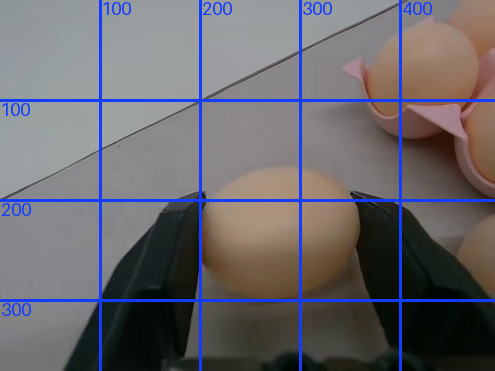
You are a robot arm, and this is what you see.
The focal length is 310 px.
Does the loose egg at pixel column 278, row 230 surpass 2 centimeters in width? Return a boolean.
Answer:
true
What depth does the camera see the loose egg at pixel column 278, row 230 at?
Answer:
8.0 centimeters
